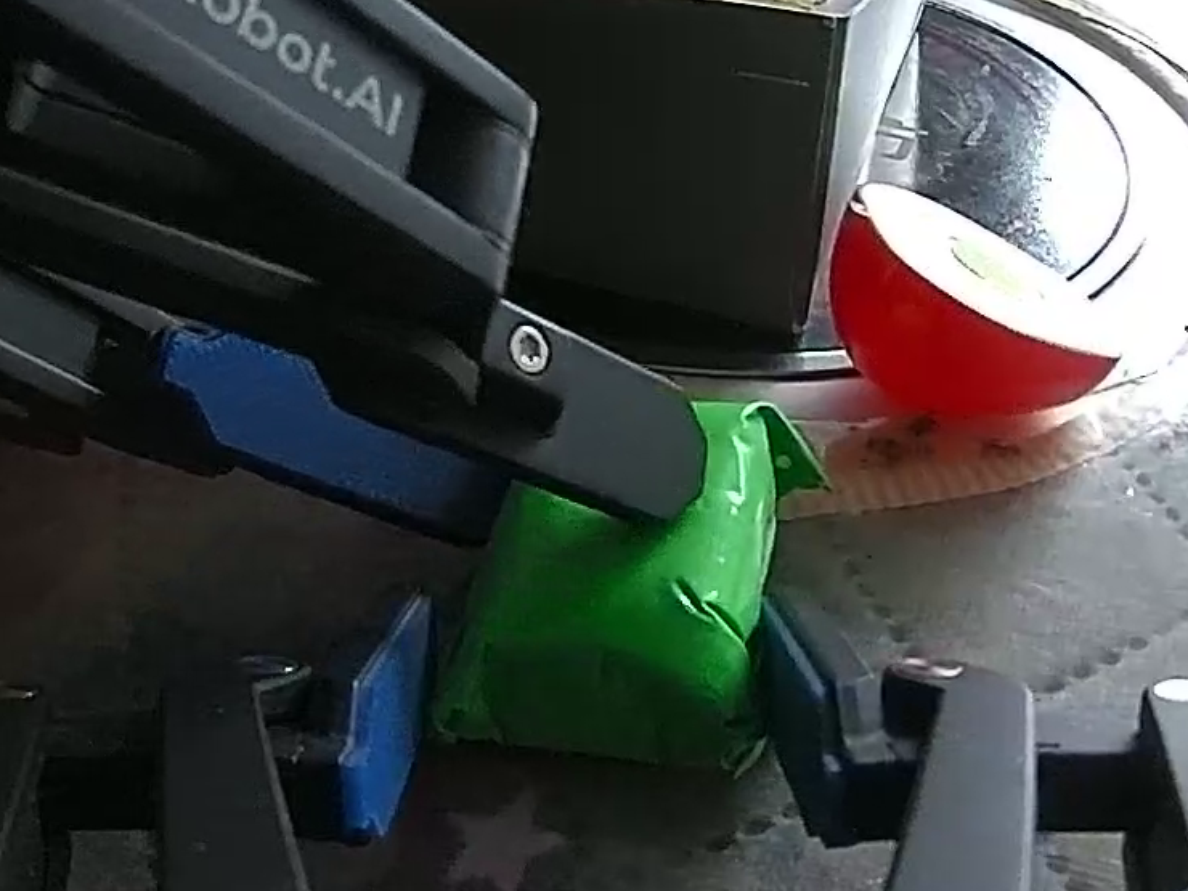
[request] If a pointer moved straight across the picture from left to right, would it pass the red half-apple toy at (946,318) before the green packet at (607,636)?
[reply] no
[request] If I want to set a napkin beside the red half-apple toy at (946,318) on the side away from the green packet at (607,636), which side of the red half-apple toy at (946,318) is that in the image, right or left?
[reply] right
